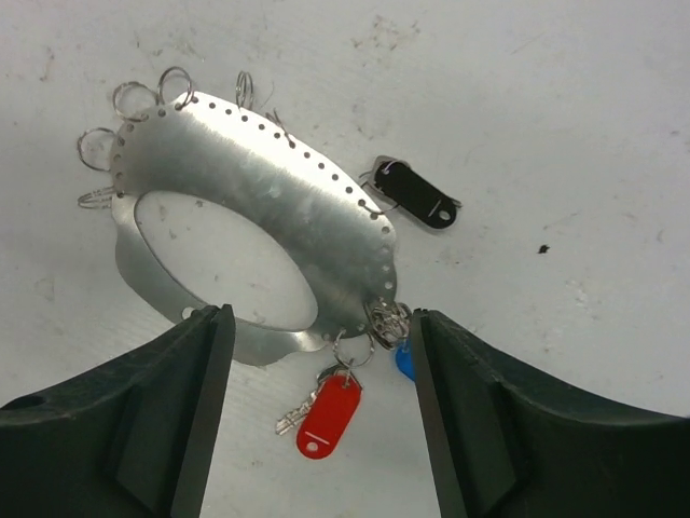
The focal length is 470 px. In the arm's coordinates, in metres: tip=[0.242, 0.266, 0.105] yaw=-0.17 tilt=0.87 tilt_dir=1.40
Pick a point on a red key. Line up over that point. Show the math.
Red key: at (328, 418)
Spot straight below the gripper: (322, 290)
Error right in the picture ~ 0.004 m
Error up in the picture ~ -0.068 m
Picture right, in the arm's axes = (cos(yaw), sin(yaw)) = (cos(-0.17), sin(-0.17)) = (0.986, -0.169)
Picture up, in the arm's axes = (-sin(yaw), cos(yaw)) = (0.169, 0.986)
Move = error right * picture right + error up * picture up = 0.004 * (0.986, -0.169) + (-0.068) * (0.169, 0.986) = (-0.008, -0.068) m
New position = tip + move = (0.242, 0.266) + (-0.008, -0.068) = (0.234, 0.198) m
Length of the move = sqrt((-0.008)**2 + (-0.068)**2) = 0.068 m
Already lined up (within 0.02 m)? 0.068 >= 0.02, so no
